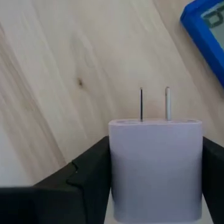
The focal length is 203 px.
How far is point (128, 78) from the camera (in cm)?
12.5
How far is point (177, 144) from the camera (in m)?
0.084
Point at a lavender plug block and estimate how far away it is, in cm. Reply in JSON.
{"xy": [155, 165], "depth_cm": 8.4}
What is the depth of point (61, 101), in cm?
12.4
